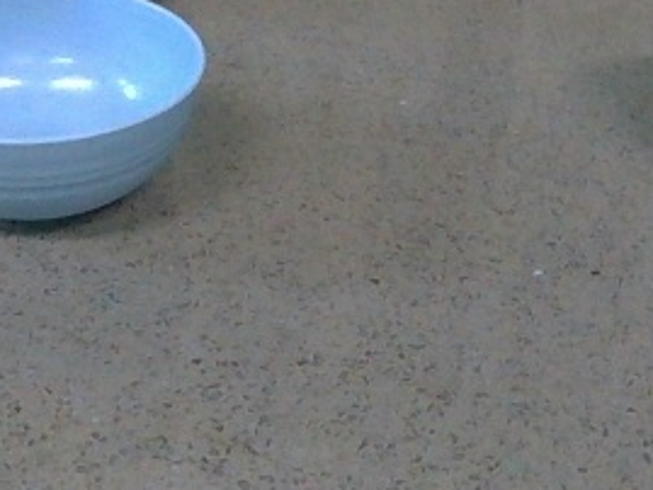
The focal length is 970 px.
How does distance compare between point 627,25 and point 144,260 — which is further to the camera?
point 627,25

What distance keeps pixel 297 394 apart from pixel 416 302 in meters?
0.066

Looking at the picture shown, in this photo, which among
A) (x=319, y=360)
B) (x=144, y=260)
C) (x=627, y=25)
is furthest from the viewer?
(x=627, y=25)

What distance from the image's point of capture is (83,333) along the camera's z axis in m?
0.317

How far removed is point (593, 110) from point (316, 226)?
0.591 ft

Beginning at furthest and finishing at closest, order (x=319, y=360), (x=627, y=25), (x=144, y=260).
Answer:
(x=627, y=25) → (x=144, y=260) → (x=319, y=360)

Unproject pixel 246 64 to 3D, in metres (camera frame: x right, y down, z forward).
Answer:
(-0.041, -0.093, 0.495)

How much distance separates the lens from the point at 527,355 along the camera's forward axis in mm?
338

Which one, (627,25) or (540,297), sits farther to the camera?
(627,25)

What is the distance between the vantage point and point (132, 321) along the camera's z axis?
32.5cm

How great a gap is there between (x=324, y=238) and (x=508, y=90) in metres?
0.170

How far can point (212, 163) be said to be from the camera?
0.411 meters

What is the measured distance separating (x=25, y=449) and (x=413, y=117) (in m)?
0.259

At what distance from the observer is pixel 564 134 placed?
468mm

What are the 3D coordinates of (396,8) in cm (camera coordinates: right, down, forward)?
(4.1, -14.0, 57.8)

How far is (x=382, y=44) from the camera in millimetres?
532

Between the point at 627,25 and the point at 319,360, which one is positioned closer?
the point at 319,360

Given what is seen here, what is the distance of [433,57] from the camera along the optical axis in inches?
20.61

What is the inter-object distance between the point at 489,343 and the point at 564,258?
6.4cm

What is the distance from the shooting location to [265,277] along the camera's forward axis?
0.354 metres

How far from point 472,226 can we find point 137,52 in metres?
0.157

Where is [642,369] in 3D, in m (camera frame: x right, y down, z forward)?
(0.102, 0.040, 0.340)

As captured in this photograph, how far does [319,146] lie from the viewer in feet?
1.420
